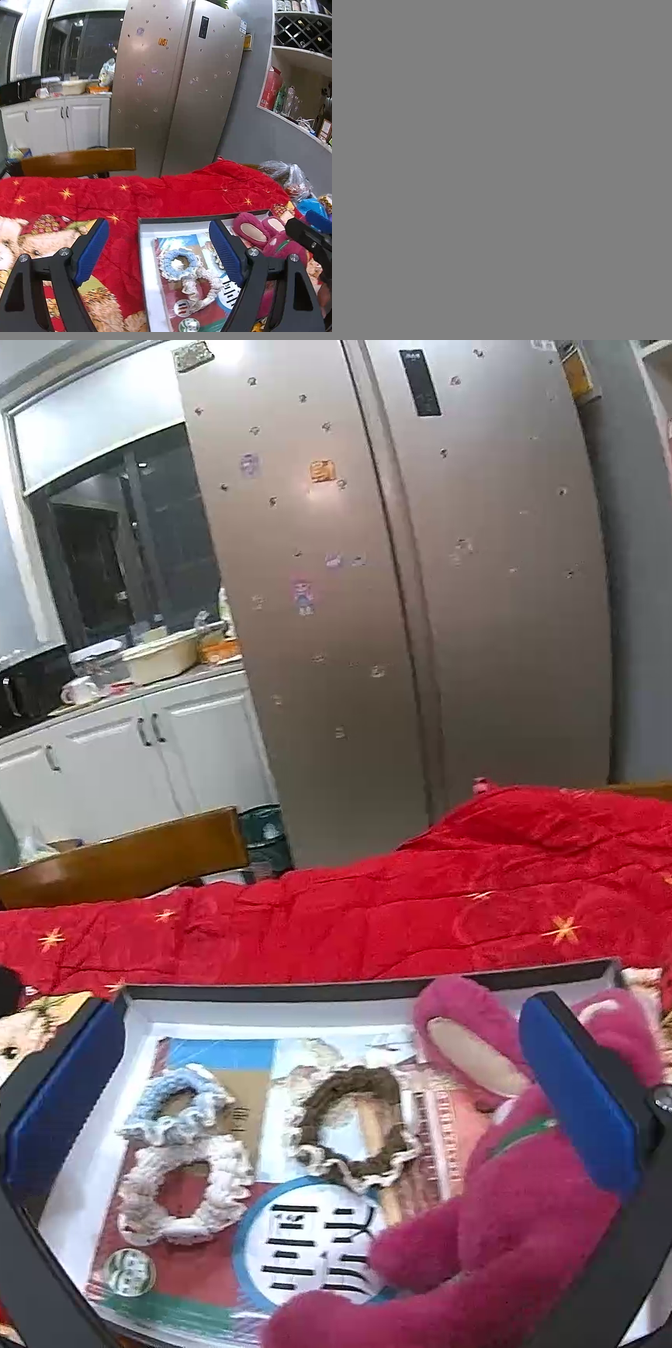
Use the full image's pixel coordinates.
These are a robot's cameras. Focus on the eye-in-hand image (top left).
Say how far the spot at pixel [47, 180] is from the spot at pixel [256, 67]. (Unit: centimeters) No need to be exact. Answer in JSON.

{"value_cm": 136}

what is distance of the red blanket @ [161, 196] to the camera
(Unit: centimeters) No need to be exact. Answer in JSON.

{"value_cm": 34}

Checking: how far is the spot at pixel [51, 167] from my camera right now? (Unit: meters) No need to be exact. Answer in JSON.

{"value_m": 0.40}

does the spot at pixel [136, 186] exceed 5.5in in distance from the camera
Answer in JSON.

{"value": true}

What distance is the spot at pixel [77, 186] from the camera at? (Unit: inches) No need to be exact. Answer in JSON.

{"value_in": 12}

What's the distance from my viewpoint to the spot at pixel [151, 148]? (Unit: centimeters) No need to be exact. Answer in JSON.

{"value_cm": 120}

